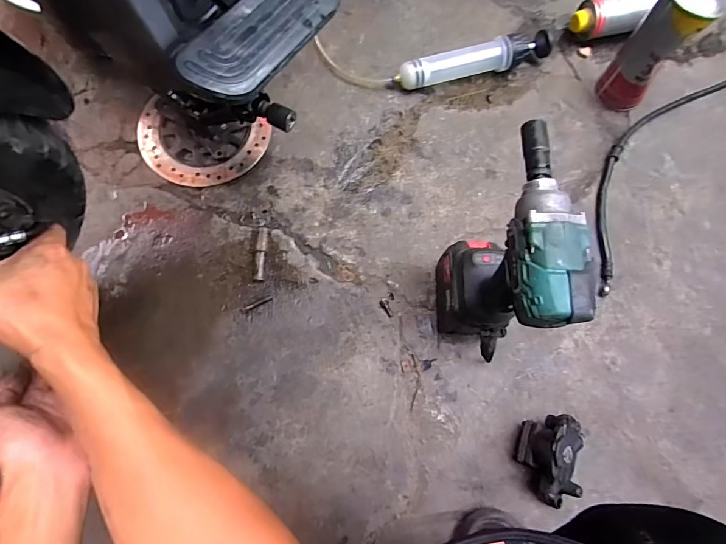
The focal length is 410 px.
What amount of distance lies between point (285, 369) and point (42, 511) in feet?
0.987

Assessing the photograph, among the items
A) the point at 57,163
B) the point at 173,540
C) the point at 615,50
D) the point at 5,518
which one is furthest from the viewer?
the point at 615,50

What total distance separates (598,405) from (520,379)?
10.8 centimetres

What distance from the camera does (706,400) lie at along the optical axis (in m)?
0.577

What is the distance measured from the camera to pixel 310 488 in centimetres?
53.7

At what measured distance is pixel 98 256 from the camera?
0.606 meters

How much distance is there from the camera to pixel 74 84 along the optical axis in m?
0.689

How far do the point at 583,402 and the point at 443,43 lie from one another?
24.91 inches

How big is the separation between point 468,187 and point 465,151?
2.63 inches

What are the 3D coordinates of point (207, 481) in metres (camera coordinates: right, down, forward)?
(-0.105, 0.141, 0.283)

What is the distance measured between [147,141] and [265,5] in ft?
1.266

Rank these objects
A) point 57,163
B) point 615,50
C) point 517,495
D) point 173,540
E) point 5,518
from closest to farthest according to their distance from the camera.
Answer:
point 173,540, point 5,518, point 57,163, point 517,495, point 615,50

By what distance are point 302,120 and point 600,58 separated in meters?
0.546

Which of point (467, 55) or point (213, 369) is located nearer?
point (213, 369)

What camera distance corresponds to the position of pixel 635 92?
0.669m

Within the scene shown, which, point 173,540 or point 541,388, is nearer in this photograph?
point 173,540

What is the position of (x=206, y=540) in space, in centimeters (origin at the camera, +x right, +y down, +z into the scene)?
(-9.9, 17.0, 26.7)

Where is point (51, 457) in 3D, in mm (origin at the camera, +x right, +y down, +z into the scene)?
(-250, 149, 335)

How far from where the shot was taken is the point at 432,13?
73.9 centimetres

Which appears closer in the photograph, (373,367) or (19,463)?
(19,463)

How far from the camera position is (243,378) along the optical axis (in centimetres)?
57.2

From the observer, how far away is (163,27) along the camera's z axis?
31.2cm

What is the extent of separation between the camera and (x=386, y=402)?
1.858 feet
